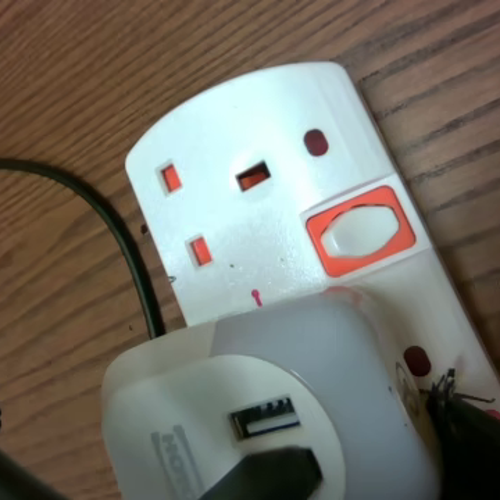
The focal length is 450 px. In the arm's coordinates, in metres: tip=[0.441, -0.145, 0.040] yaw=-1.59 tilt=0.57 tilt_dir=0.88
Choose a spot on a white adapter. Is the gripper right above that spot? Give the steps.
White adapter: pixel (285, 375)
Spot straight below the gripper: (201, 413)
Error right in the picture: about 0.020 m
Error up in the picture: about 0.014 m
Picture right, in the arm's axes = (cos(yaw), sin(yaw)) = (cos(-1.59), sin(-1.59)) = (-0.019, -1.000)
Picture up, in the arm's axes = (-sin(yaw), cos(yaw)) = (1.000, -0.019)
Move = error right * picture right + error up * picture up = 0.020 * (-0.019, -1.000) + 0.014 * (1.000, -0.019) = (0.014, -0.020) m
Target = tip + move = (0.441, -0.145) + (0.014, -0.020) = (0.455, -0.165) m
Length of the move = sqrt(0.014^2 + (-0.020)^2) = 0.024 m
Lined up (within 0.02 m)? 0.024 >= 0.02, so no
